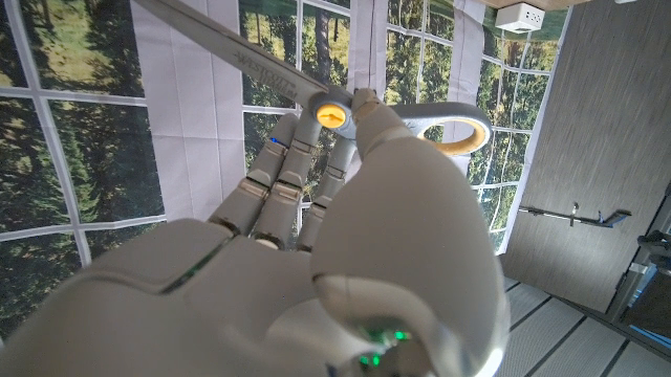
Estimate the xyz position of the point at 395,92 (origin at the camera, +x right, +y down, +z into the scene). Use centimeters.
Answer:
(14.5, -24.9, 60.3)

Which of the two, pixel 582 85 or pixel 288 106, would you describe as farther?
pixel 582 85

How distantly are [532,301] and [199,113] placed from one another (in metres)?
2.266

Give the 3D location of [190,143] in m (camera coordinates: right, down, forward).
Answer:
(-0.285, -0.093, 0.444)

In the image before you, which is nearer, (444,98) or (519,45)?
(444,98)

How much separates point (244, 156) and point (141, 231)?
0.235 meters

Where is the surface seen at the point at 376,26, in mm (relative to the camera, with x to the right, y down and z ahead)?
(87, -367, 545)

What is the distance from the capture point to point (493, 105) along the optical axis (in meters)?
0.811

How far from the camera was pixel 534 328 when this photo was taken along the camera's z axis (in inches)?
59.58

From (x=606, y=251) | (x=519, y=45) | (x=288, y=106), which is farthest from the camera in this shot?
(x=606, y=251)

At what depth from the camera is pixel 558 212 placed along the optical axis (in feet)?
5.215

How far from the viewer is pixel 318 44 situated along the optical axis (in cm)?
49.9

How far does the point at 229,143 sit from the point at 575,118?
195.9 centimetres

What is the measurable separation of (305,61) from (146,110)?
12.01 inches

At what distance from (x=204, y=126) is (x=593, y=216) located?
2.156 metres

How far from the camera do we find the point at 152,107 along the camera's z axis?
15.79 inches

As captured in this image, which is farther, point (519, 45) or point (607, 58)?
point (607, 58)

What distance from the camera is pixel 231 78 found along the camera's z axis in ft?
1.449

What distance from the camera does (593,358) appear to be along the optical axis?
4.438ft

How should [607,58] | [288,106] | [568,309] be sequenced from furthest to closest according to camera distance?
[568,309]
[607,58]
[288,106]

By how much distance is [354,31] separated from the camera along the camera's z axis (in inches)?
20.69

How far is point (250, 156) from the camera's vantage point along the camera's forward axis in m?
0.506

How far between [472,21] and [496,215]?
67.4 cm
